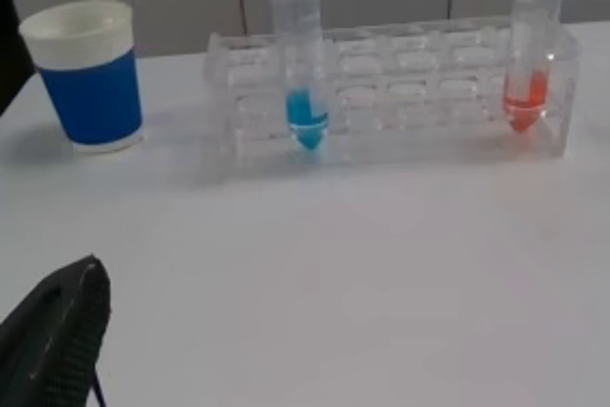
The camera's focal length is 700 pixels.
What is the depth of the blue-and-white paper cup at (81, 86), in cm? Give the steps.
Physical size ≈ 10.9 cm
Edges: (73, 2), (88, 150)
Size in the image = sqrt((88 - 73)^2 + (150 - 2)^2) = 149 px
Distance = focal length * physical size / size in the image = 700 * 10.9 / 149 = 51.2 cm
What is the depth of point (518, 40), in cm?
44.6
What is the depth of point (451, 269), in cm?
39.0
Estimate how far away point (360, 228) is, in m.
0.427
